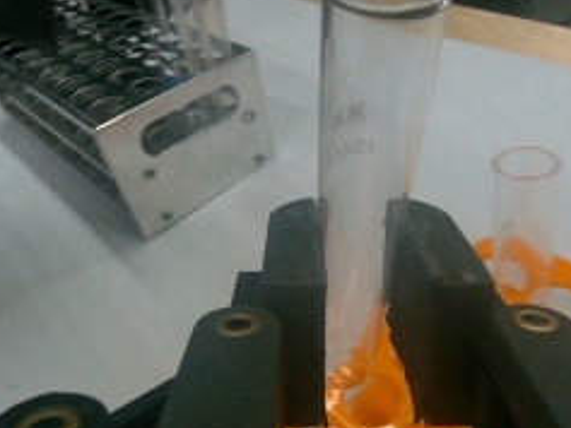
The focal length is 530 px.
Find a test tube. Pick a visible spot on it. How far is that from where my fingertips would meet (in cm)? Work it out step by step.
Where the fingertips would meet: at (358, 280), depth ≈ 11.2 cm
Test tube: at (526, 167), depth ≈ 12.3 cm
Forward = object depth − fingertip depth = 12.3 − 11.2 = 1.1 cm
Right of the fingertips ≈ 4.1 cm
Down from the fingertips ≈ -2.6 cm
Total distance = √(forward² + right² + down²) = √(1.1² + 4.1² + (-2.6)²) = 5.0 cm
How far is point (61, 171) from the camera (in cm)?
36.8
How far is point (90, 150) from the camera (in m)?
0.289
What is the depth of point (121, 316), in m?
0.265
